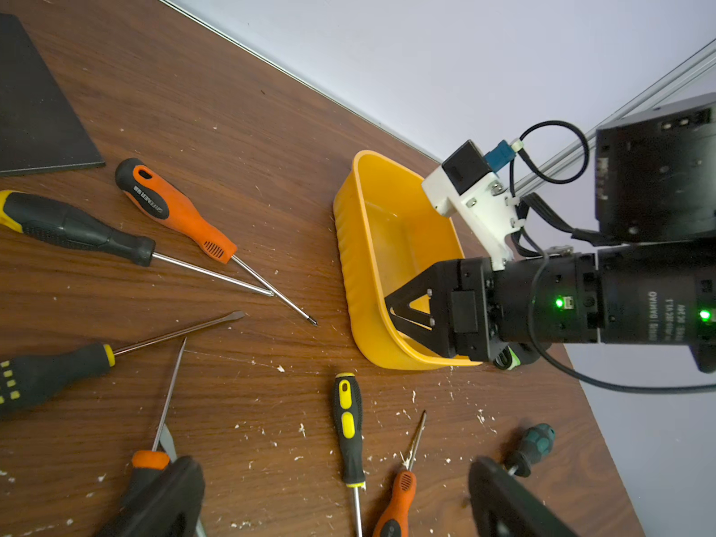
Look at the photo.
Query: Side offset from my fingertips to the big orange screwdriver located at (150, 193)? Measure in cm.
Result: left: 13.9 cm
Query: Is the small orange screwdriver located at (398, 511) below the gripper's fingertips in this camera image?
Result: yes
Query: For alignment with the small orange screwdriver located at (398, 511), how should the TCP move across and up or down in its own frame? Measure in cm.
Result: right: 5.5 cm; down: 17.5 cm
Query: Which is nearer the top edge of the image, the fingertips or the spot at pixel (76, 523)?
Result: the fingertips
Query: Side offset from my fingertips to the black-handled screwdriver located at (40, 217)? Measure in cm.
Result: left: 18.2 cm
